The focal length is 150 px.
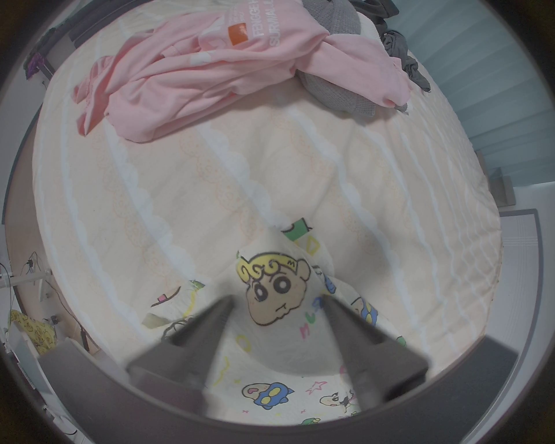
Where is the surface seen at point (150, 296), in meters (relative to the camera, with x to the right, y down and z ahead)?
(-0.099, 0.059, 0.089)

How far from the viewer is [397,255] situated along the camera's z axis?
0.463 ft

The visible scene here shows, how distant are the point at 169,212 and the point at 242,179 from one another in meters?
0.06

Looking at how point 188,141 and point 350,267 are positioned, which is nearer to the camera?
point 188,141

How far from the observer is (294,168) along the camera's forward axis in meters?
0.12

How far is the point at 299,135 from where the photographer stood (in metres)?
0.12

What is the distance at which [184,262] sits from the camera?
9.8 cm

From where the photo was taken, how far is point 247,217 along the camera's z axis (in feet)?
0.36

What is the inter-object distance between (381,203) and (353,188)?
0.04 meters

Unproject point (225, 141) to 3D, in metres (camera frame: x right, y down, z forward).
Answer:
(-0.041, -0.065, 0.108)

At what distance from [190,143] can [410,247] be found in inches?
10.23

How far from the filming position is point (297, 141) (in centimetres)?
12.0

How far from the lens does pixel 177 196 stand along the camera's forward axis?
10.0cm

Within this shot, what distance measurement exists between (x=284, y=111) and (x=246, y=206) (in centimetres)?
9.6

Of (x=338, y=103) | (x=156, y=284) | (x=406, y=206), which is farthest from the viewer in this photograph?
(x=406, y=206)

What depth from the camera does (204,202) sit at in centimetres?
10.4

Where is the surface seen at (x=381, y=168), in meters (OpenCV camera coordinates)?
(0.117, -0.060, 0.141)

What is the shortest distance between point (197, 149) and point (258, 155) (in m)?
0.05

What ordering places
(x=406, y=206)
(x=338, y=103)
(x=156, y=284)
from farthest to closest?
(x=406, y=206), (x=338, y=103), (x=156, y=284)

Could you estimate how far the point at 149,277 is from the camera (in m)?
0.09

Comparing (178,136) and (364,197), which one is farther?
(364,197)

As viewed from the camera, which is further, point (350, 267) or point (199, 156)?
point (350, 267)

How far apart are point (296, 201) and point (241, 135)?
71 mm
